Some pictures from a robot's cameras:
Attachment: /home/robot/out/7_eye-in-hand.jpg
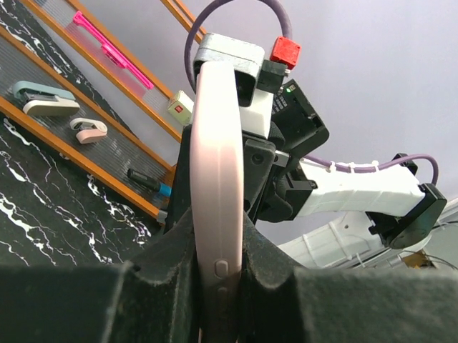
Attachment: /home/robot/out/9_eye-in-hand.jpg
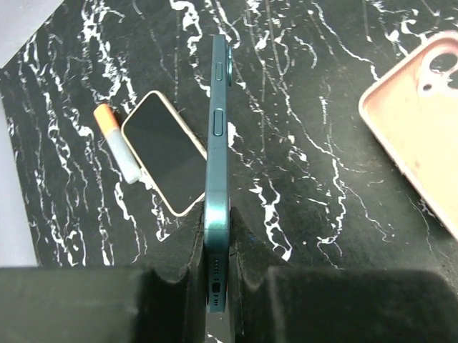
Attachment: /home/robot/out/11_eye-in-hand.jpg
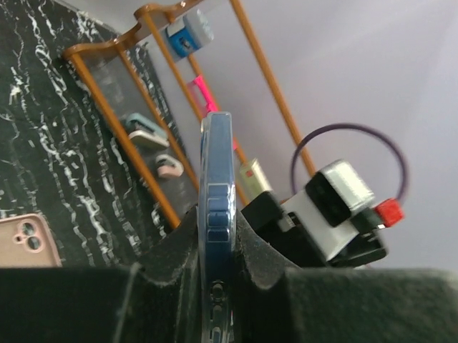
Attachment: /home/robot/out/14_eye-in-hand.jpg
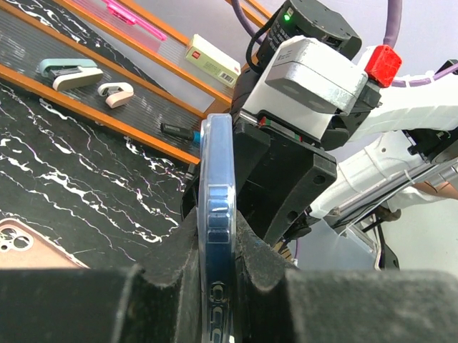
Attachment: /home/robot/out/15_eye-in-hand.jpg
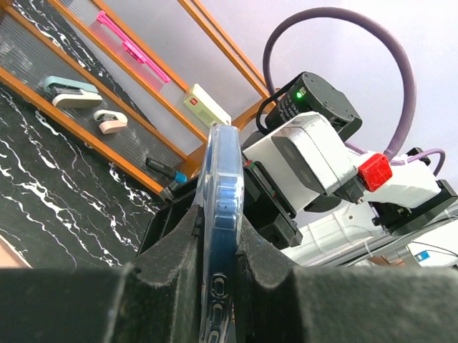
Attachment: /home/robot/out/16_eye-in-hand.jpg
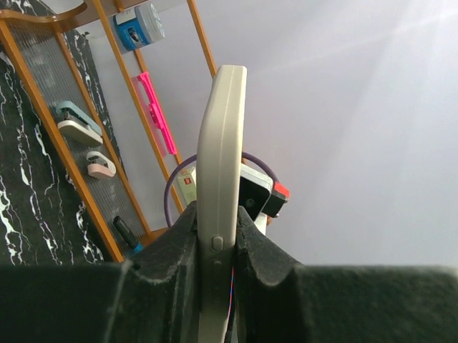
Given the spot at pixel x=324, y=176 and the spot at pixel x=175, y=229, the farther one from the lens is the spot at pixel x=324, y=176.
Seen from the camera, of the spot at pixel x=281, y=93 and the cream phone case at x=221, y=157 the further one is the spot at pixel x=281, y=93.
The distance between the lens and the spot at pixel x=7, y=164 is 0.397 m.
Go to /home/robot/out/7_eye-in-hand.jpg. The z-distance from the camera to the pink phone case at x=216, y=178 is 0.069 m.
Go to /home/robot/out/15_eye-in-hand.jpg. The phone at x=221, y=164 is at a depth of 0.103 m.
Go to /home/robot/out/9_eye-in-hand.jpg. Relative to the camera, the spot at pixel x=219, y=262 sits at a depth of 0.097 m.
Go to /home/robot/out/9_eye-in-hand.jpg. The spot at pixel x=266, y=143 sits 0.319 m from the camera.
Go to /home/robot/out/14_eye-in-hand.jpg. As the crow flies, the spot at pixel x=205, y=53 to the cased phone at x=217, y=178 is 0.519 m.
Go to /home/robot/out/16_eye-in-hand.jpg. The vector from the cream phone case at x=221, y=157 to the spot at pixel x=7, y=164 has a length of 0.416 m.
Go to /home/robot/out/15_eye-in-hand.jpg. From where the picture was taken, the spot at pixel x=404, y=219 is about 0.482 m away.
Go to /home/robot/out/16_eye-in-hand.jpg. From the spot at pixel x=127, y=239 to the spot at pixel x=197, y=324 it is 0.543 m.
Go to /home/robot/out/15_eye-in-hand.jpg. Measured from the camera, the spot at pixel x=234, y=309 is 0.099 m away.
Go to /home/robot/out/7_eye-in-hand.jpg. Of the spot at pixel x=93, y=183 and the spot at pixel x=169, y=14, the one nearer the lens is the spot at pixel x=93, y=183.
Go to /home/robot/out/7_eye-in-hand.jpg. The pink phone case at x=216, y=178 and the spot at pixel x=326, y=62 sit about 0.684 m from each other.
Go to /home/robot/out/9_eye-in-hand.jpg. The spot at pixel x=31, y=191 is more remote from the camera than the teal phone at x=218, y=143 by 0.375 m.
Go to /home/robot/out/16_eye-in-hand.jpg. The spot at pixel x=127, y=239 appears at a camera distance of 0.603 m.
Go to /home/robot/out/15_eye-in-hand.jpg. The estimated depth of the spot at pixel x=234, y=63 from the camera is 0.549 m.
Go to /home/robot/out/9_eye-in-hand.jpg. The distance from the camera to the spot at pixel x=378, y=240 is 0.266 m.
